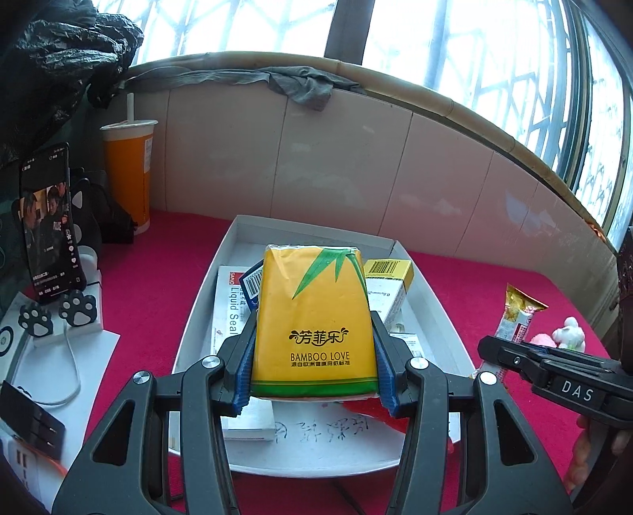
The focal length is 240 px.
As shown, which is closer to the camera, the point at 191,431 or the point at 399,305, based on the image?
the point at 191,431

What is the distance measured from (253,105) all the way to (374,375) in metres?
0.37

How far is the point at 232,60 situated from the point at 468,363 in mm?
504

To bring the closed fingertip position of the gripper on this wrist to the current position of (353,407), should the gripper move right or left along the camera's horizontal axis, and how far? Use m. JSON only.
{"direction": "right", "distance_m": 0.030}

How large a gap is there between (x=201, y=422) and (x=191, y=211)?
1.339 ft

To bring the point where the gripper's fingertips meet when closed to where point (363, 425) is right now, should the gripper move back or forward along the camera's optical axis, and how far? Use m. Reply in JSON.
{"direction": "forward", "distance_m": 0.031}

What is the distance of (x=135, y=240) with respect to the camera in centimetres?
29.6

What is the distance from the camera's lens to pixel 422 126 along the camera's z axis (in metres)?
0.33

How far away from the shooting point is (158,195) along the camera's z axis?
1.200 ft

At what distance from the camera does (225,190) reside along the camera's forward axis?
376mm

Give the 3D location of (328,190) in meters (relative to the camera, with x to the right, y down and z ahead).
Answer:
(0.024, -0.113, 0.388)

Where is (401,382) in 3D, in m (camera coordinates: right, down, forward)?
(0.030, 0.041, 0.071)

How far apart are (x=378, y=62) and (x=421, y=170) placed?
1.098ft

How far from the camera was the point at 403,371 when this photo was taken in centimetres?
7.3

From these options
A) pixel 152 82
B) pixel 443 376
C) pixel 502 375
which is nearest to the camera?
pixel 443 376

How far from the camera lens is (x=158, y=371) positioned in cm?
16.1

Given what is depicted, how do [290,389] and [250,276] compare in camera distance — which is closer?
[290,389]

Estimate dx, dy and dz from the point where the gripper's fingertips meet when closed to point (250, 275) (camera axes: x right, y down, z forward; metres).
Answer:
(-0.052, -0.022, 0.067)

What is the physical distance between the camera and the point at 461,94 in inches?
18.80

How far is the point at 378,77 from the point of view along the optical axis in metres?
0.31

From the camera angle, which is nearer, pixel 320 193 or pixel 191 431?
pixel 191 431

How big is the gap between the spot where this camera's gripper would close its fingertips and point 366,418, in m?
0.11

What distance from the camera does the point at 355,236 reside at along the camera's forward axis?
36.9cm

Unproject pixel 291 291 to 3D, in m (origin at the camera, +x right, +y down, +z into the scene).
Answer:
(-0.009, 0.014, 0.102)

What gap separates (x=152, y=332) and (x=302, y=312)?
18.4 centimetres

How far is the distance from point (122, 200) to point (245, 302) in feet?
0.81

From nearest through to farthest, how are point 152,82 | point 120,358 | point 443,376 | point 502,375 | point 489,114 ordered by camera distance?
point 443,376, point 502,375, point 120,358, point 152,82, point 489,114
